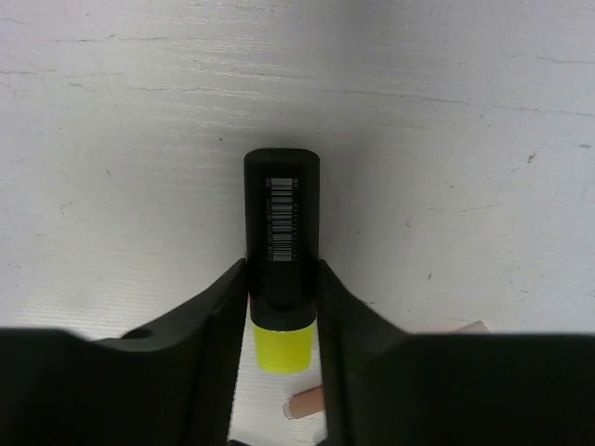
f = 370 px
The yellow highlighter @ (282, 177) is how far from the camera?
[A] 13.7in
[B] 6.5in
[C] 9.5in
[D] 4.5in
[D]
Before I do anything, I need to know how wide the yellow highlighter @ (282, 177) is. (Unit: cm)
2.5cm
